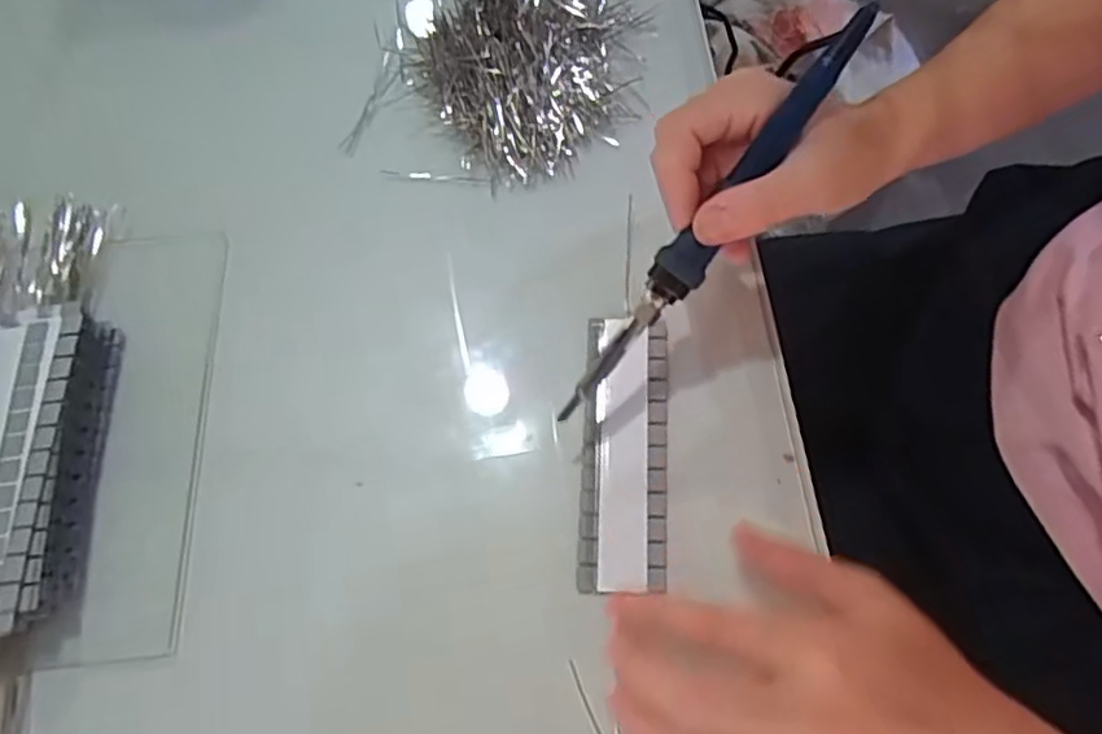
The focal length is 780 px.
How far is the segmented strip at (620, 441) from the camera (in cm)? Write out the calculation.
Edge pixels: (644, 334), (638, 592)
Physical size ≈ 12.1 cm
Apparent size = √((644 - 638)² + (592 - 334)²) = 258 px
Distance = focal length · physical size / apparent size = 780 · 12.1 / 258 = 36.6 cm
